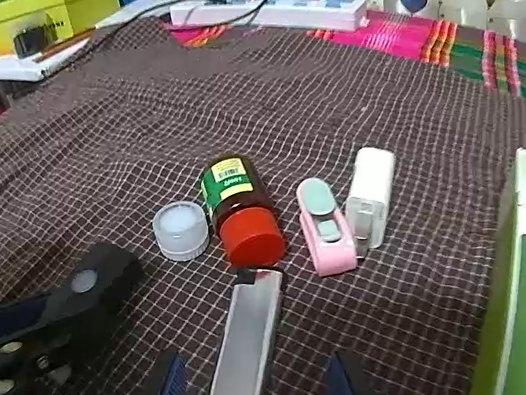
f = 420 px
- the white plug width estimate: 2.0 centimetres
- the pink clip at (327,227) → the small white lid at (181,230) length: 7.0 centimetres
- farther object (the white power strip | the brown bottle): The white power strip
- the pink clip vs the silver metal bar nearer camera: The silver metal bar
